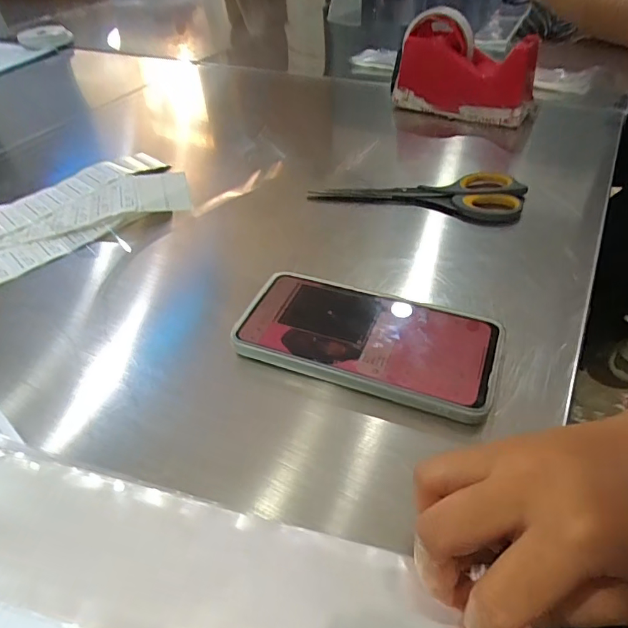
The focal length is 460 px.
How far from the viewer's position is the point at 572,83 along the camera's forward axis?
2.124 feet

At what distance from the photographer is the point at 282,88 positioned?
76.9 centimetres

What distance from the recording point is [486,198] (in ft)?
1.39

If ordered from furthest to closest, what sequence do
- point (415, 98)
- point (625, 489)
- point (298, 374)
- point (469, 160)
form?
point (415, 98), point (469, 160), point (298, 374), point (625, 489)

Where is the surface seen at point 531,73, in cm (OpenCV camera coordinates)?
(26.3, -29.0, 55.2)

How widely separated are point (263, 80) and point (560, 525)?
78.6cm

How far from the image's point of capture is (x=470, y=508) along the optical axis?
171 mm

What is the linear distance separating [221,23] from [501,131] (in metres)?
1.42

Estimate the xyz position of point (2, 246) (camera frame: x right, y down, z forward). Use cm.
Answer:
(-28.5, -6.2, 41.8)

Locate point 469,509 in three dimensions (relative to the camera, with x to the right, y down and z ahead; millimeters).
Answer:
(58, 73, 171)

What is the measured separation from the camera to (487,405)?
255 millimetres

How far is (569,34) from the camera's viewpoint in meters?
1.03

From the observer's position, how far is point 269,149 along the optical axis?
98.6cm

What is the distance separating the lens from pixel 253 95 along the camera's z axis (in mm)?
824

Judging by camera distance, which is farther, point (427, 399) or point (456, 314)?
point (456, 314)

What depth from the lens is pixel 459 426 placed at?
0.26 meters

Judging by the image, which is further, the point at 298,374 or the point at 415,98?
the point at 415,98

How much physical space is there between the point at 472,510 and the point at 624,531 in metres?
0.05

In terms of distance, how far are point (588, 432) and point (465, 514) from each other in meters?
0.07

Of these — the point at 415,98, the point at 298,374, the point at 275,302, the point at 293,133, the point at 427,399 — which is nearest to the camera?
the point at 427,399

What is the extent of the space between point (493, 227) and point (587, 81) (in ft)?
1.41

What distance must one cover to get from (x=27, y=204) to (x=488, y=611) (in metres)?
0.51

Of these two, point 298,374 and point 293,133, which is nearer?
point 298,374
